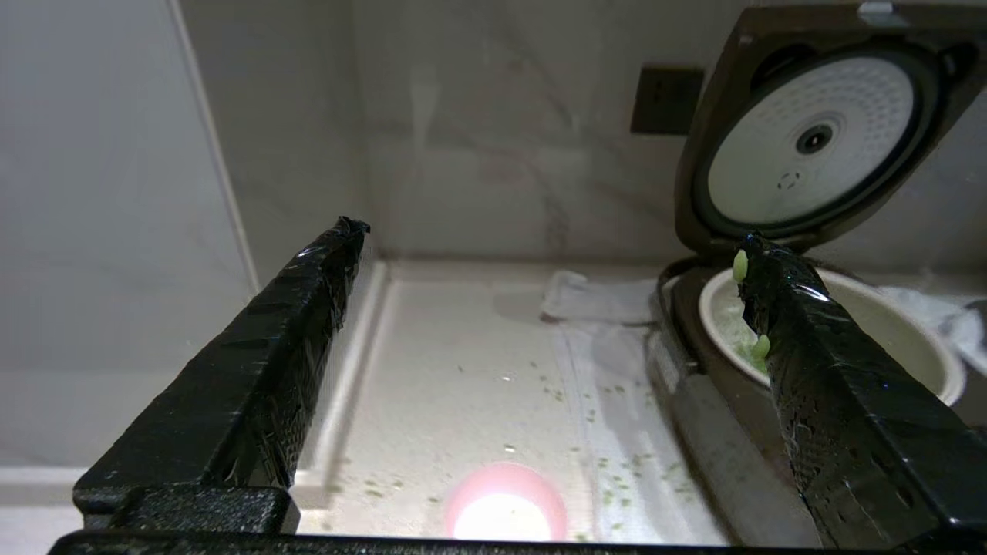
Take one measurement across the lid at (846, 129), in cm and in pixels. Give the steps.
True size ~ 26.5 cm
Endpoints: (691, 129), (947, 129)
Apparent size = 947 - 691 = 256 px
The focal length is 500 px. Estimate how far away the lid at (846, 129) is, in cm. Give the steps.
Depth = focal length * true size / apparent size = 500 * 26.5 / 256 = 51.8 cm
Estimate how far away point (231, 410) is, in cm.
7.7
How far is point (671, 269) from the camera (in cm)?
62.6
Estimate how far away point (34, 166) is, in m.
0.311
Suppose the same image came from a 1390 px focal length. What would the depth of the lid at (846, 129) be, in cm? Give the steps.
Depth = focal length * true size / apparent size = 1390 * 26.5 / 256 = 143.9 cm
